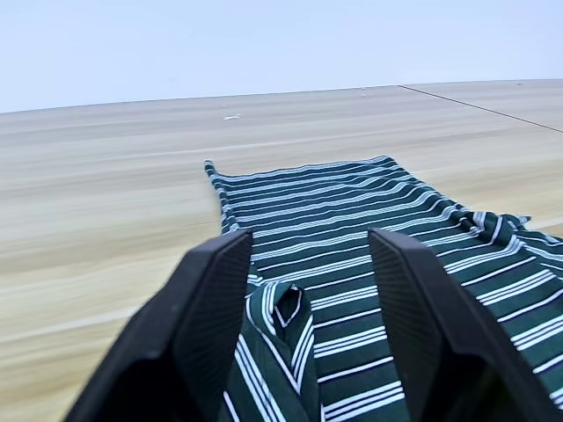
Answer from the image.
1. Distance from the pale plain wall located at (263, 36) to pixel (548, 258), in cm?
61.6
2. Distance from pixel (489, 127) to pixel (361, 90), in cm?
31.6
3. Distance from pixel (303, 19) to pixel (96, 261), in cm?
60.6
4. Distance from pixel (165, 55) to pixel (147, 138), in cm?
23.7
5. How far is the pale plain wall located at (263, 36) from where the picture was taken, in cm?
56.7
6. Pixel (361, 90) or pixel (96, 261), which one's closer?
pixel (96, 261)
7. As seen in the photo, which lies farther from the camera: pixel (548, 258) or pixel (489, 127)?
pixel (489, 127)
